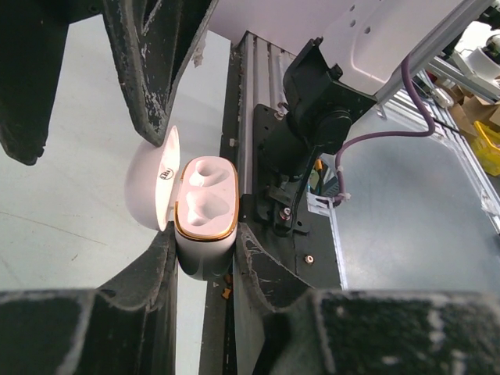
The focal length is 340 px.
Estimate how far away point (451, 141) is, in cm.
75.8
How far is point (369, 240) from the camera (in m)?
0.430
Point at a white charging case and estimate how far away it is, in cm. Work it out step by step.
Pixel: (200, 198)
Opposite edges: (139, 145), (232, 243)
Apparent size = √((232 − 139)² + (243 − 145)²) = 135 px
True size ≈ 4.8 cm
Depth = focal length × true size / apparent size = 340 × 4.8 / 135 = 12.1 cm
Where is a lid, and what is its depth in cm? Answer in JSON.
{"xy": [154, 163], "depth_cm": 11.5}
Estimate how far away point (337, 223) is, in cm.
42.1
